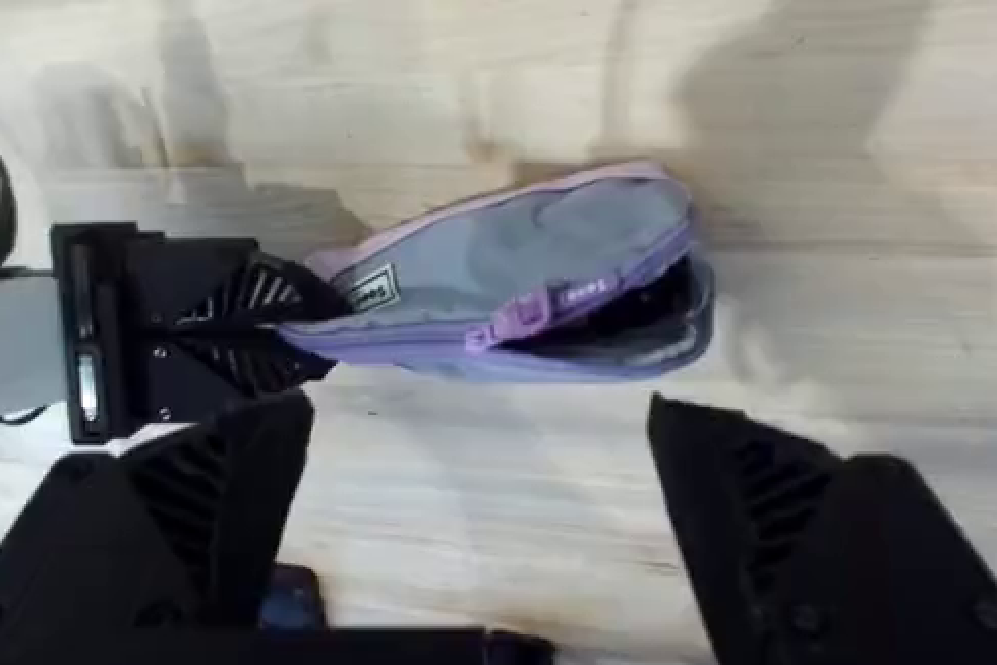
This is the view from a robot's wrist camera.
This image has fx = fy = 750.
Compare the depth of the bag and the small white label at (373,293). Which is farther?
small white label
